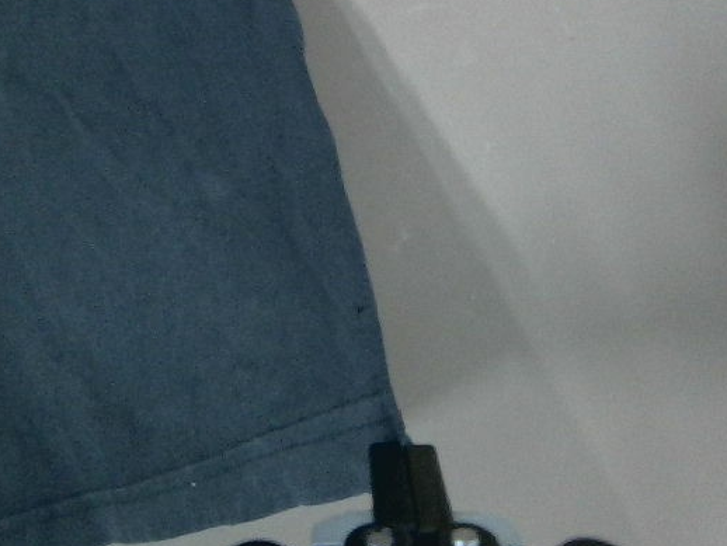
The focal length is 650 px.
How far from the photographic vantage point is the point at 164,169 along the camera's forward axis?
0.21 meters

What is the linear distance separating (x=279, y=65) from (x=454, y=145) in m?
0.06

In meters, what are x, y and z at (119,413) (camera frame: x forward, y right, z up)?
(0.216, -0.081, -0.047)

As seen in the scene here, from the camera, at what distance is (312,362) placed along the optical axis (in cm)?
20.7

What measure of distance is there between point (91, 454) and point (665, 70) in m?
0.23

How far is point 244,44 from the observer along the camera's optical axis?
211 mm

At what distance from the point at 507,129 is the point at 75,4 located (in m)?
0.15

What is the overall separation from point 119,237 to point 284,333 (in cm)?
6.4

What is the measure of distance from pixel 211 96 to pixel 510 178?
0.10 metres

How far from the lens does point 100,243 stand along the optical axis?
0.710 feet

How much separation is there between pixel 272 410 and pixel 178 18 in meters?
0.13

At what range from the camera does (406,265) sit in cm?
22.0

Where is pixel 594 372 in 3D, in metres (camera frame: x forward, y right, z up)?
(0.215, 0.075, -0.032)

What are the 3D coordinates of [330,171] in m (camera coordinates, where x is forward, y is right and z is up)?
(0.208, -0.011, 0.033)

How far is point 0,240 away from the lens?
221mm

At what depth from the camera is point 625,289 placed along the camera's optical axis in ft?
0.71

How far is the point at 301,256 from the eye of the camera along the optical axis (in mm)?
207

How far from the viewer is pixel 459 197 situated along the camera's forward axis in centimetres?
21.9
